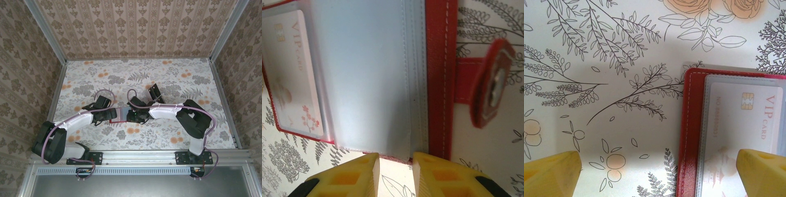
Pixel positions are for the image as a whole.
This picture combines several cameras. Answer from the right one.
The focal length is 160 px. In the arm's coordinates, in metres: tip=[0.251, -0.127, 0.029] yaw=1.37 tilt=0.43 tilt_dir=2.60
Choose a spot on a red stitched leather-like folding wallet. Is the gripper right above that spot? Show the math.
Red stitched leather-like folding wallet: pixel (691, 131)
Where the gripper would land: (655, 146)
Offset right in the picture ≈ 0.024 m
Offset up in the picture ≈ 0.012 m
Picture right, in the arm's axes = (cos(yaw), sin(yaw)) = (cos(1.37), sin(1.37)) = (0.199, 0.980)
Picture up, in the arm's axes = (-sin(yaw), cos(yaw)) = (-0.980, 0.199)
Move = offset right × picture right + offset up × picture up = 0.024 × (0.199, 0.980) + 0.012 × (-0.980, 0.199) = (-0.007, 0.026) m
New position = tip + move = (0.251, -0.127) + (-0.007, 0.026) = (0.244, -0.101) m
Length of the move = √((-0.007)² + 0.026²) = 0.027 m
Lined up (within 0.02 m)? 0.027 ≥ 0.02, so no
